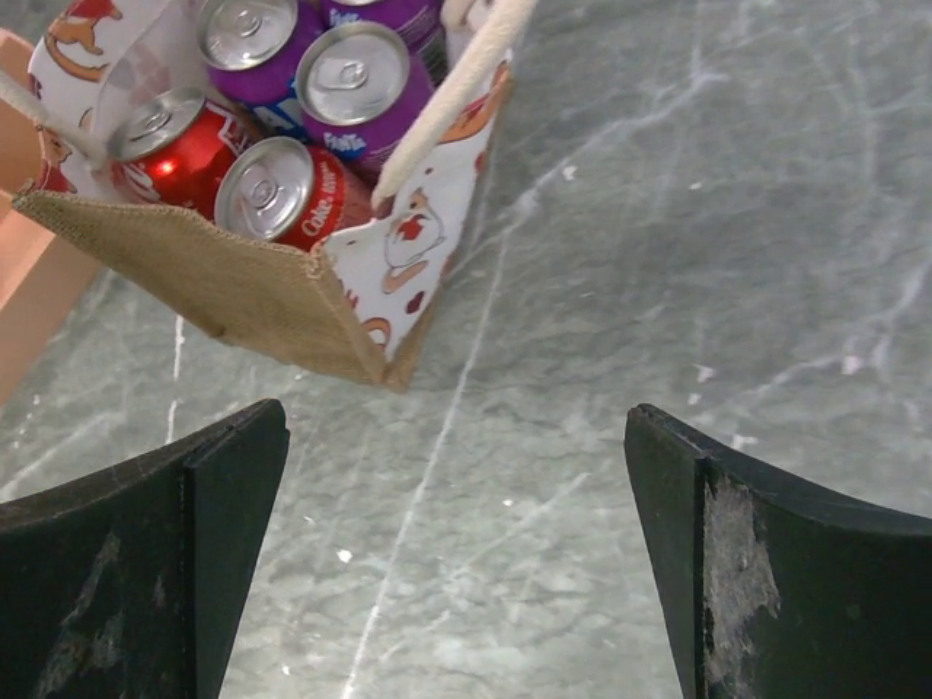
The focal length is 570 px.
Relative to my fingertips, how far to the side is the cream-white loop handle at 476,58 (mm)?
right 3mm
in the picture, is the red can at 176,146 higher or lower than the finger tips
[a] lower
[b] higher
[b] higher
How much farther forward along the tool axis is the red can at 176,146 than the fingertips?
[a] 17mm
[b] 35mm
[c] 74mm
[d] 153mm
[d] 153mm
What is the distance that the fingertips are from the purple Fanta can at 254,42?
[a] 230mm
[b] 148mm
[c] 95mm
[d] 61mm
[a] 230mm
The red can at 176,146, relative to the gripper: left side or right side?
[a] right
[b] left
[b] left
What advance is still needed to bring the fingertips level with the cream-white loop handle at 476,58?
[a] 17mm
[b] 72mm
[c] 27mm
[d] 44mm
[b] 72mm
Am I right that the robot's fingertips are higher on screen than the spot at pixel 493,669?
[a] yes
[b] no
[a] yes
